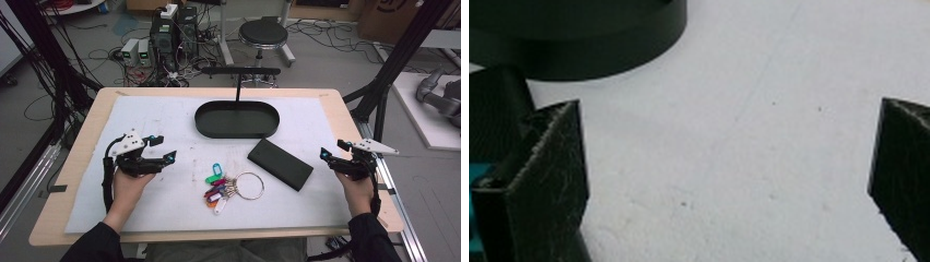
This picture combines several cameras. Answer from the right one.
The image puts point 706,244 at a depth of 19.3 cm.
Point 836,185 is at a depth of 21.8 cm.
The camera sees point 715,216 at a depth of 20.4 cm.
The depth of point 497,36 is 26.8 cm.
From the lens, point 599,122 is about 25.3 cm away.
Looking through the camera, point 627,11 is about 34.9 cm away.
From the viewpoint of this photo, point 821,2 is 35.9 cm away.
